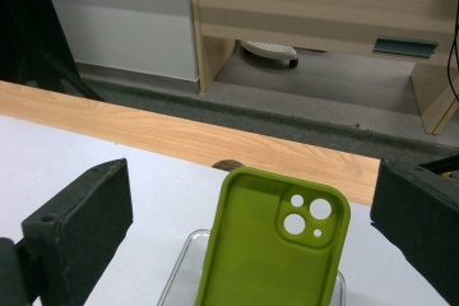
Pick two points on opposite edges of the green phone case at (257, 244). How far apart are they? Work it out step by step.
Physical size ~ 7.5 cm
Edges: (211, 234), (338, 263)
Size in pixels = sqrt((338 - 211)**2 + (263 - 234)**2) = 130 px
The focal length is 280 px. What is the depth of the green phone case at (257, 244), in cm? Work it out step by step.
Distance = focal length * physical size / size in pixels = 280 * 7.5 / 130 = 16.2 cm
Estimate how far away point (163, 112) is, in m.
1.48
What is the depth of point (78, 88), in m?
1.43
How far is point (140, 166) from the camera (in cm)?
32.7
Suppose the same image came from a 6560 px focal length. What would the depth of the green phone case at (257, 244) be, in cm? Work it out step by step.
Distance = focal length * physical size / size in pixels = 6560 * 7.5 / 130 = 378.5 cm
